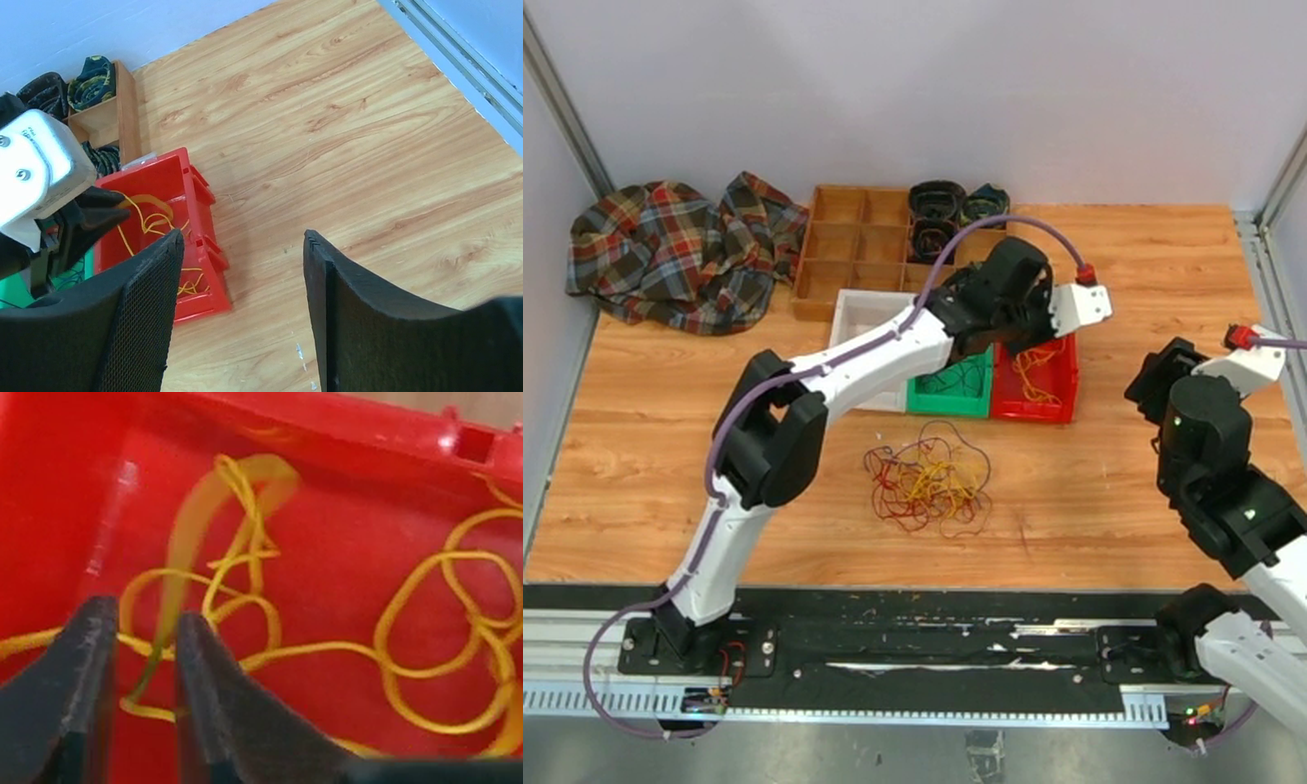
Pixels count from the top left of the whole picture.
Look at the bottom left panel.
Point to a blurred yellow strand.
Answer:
[203,535]

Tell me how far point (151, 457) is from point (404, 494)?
0.09 meters

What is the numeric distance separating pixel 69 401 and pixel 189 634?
0.12 meters

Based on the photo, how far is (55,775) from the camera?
70mm

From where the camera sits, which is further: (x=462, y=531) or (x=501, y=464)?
(x=462, y=531)

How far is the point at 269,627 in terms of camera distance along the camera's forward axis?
0.856 feet

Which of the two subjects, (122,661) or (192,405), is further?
(122,661)

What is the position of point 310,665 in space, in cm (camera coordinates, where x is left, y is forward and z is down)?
(-1.5, 25.8, 2.4)

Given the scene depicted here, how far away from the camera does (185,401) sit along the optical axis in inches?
8.14

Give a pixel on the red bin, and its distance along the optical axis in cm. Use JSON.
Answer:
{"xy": [379, 417], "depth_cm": 17.4}

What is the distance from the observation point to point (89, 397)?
232 millimetres

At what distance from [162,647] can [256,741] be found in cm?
18.8

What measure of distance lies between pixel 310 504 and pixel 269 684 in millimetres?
60

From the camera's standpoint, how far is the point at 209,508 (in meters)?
0.26

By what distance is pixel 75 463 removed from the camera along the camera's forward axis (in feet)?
0.79

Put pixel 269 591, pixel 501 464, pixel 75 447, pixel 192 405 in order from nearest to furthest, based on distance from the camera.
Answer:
1. pixel 501 464
2. pixel 192 405
3. pixel 75 447
4. pixel 269 591

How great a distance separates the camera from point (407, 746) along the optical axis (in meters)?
0.25

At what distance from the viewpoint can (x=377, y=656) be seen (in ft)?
0.82

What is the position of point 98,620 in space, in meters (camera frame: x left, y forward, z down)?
(0.028, 0.131, 0.005)
